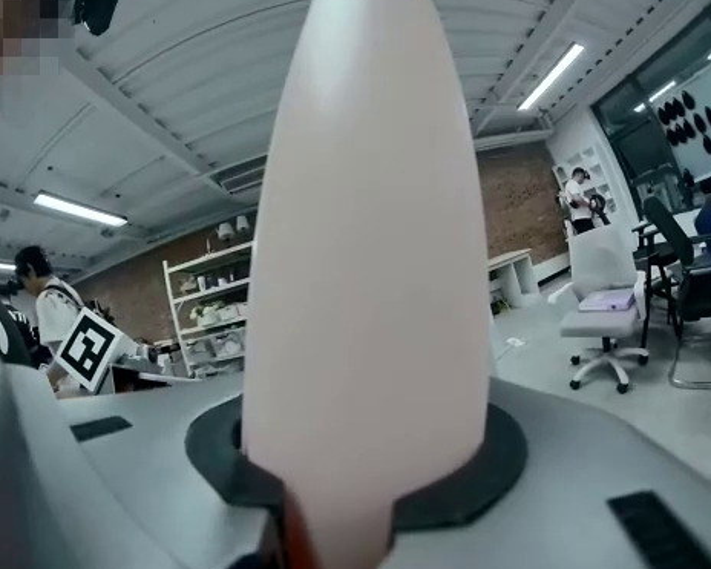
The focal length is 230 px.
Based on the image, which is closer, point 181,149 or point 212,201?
point 181,149

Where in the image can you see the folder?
(609, 301)

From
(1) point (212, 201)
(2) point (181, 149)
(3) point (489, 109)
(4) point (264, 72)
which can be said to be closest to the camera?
(4) point (264, 72)

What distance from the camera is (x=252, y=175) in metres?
2.621

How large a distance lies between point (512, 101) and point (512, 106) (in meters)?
0.129

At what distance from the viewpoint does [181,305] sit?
3.236 metres

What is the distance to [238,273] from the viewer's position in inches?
117.24

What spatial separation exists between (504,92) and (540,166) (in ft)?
7.078

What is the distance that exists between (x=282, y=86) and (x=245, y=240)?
216.0 cm

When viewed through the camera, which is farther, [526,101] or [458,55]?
[526,101]

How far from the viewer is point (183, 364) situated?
300.1 cm

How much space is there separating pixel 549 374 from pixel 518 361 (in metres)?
0.407

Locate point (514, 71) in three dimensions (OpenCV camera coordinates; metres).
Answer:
(1.958, -2.484, 1.727)

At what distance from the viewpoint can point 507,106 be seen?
2616 mm

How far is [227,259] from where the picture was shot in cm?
302.4

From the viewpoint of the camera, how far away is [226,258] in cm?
297.1

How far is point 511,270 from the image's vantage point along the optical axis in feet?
9.735

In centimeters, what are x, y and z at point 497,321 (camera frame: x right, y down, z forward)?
(198.0, 56.9, 299.3)
